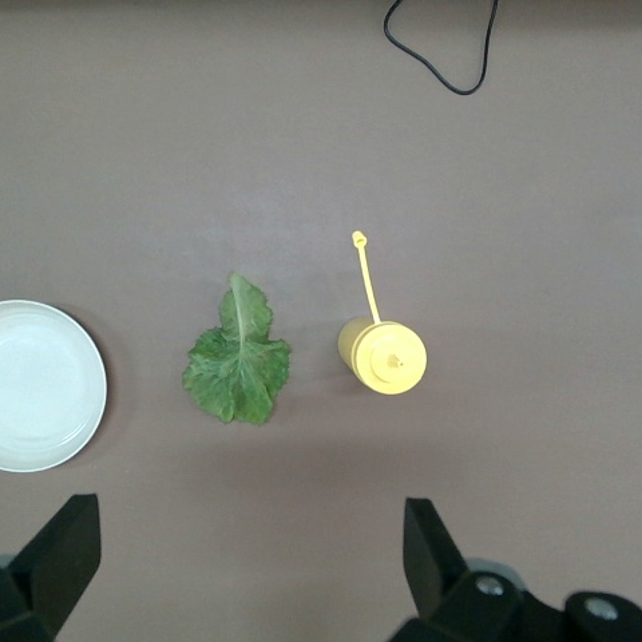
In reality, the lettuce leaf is 0.11 m wide.
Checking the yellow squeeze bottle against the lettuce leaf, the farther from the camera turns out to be the lettuce leaf.
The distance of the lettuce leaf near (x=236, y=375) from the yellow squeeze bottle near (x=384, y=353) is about 0.21 m.
